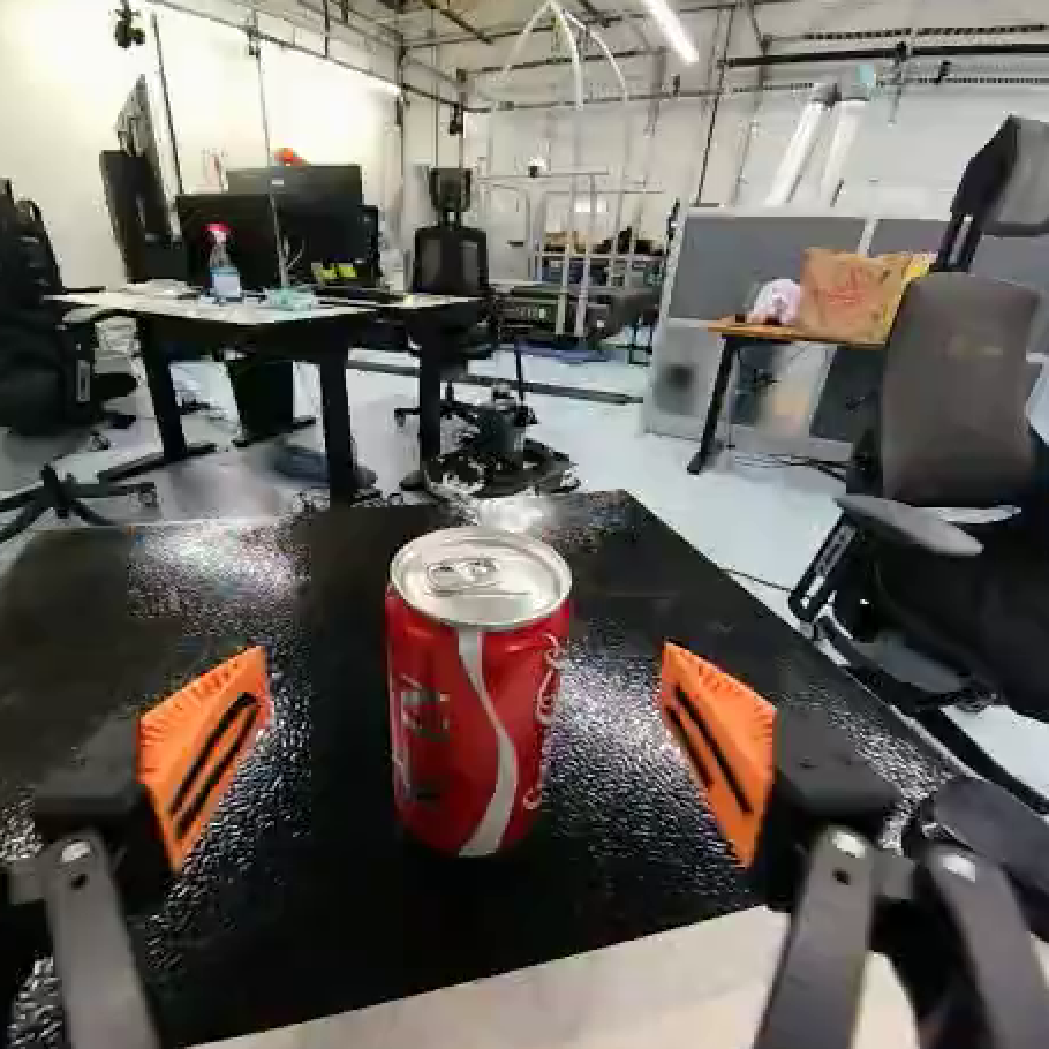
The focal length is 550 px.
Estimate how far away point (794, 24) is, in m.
5.55
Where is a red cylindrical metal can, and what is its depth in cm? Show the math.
Position in the image: (473, 722)
Edges: (388, 691), (556, 691)
Apparent size = 556 - 388 = 168 px
Actual size ≈ 5.0 cm
Depth = focal length · actual size / apparent size = 550 · 5.0 / 168 = 16.4 cm
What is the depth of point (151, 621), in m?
0.30
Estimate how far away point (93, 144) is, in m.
4.73
